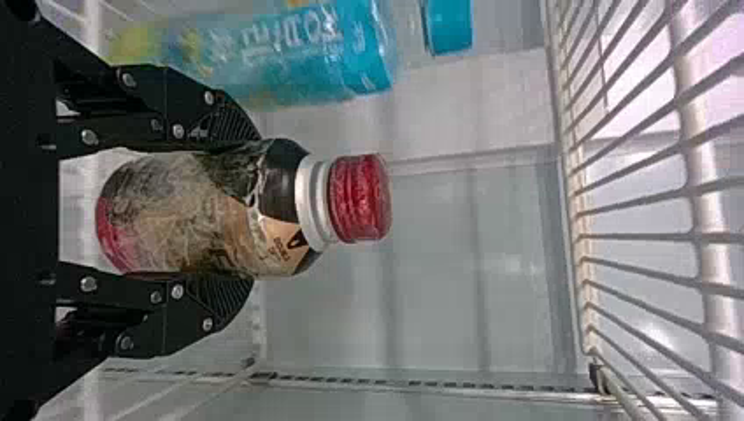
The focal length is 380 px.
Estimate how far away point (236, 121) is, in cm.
15.7
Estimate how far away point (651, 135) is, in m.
0.295
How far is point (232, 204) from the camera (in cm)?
13.9
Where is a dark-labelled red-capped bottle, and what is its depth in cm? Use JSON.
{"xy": [241, 211], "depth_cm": 13.8}
